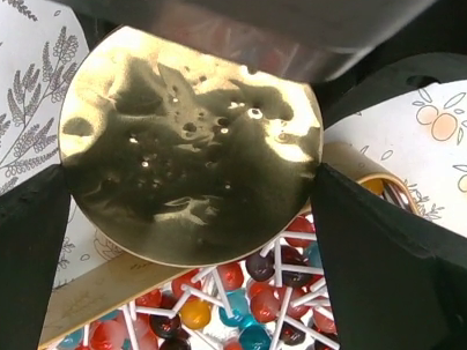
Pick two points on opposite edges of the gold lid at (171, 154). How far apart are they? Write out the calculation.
Physical size ~ 7.9 cm
Endpoints: (61, 118), (306, 198)
Size in the image = sqrt((306 - 61)**2 + (198 - 118)**2) = 258 px
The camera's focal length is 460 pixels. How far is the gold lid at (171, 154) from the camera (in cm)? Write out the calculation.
Distance = focal length * physical size / size in the image = 460 * 7.9 / 258 = 14.1 cm
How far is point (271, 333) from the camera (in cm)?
20.7
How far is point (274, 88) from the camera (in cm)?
13.5
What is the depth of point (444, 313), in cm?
7.0
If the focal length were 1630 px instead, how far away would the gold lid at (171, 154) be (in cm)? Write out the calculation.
Distance = focal length * physical size / size in the image = 1630 * 7.9 / 258 = 49.9 cm
